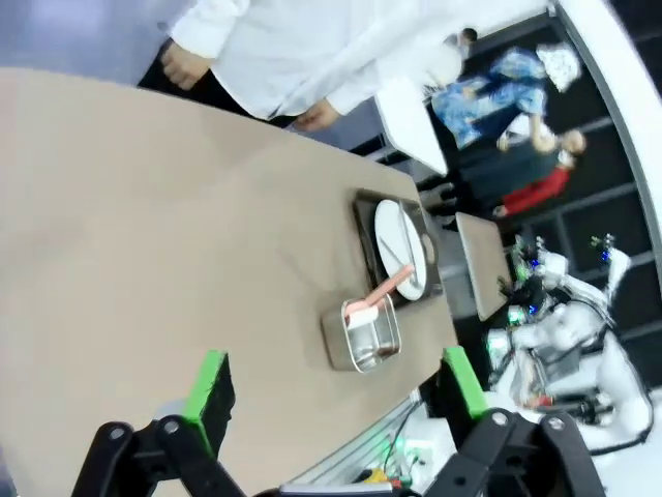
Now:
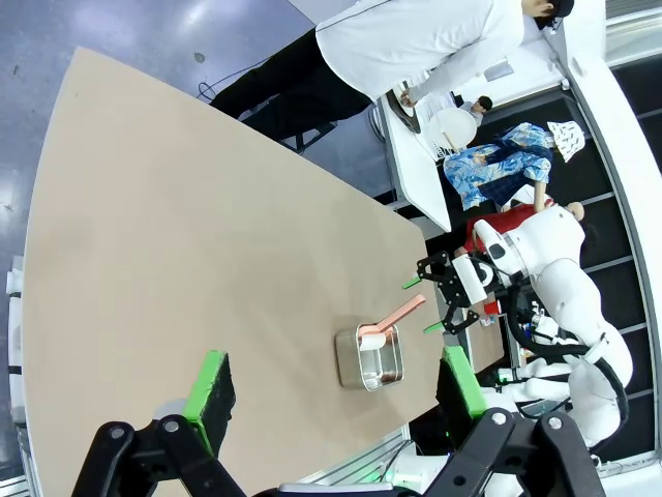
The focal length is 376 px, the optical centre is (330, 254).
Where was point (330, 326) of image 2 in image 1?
[315, 307]
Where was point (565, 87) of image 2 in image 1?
[552, 14]
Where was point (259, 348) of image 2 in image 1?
[233, 350]
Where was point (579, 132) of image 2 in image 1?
[571, 58]
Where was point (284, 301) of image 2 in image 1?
[258, 292]
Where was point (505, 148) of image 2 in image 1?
[495, 81]
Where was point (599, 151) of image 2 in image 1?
[592, 77]
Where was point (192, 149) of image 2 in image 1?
[130, 145]
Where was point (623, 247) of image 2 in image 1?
[625, 174]
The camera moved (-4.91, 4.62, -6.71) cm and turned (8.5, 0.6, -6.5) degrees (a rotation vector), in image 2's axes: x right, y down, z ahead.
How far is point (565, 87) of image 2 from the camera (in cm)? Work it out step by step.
Match in image 1: (552, 14)
Lens distortion: too large to triangulate
Depth by eye ≈ 377.0 cm
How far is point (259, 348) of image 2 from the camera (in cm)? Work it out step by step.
Match in image 1: (233, 350)
Lens distortion: small
With the camera's turn undone = (233, 350) rotated by (-8.5, -0.6, 6.5) degrees = (210, 400)
Disparity in y = 400 - 348 = 52 px
Pixels from centre = 400 - 254 = 146 px
Depth = (focal length * move down - pixels from centre * move ahead) / disparity = (376 * 4.62 - 146 * (-6.71)) / 52 = (1737.12 - (-979.66)) / 52 = 2716.78 / 52 = 52.2 cm
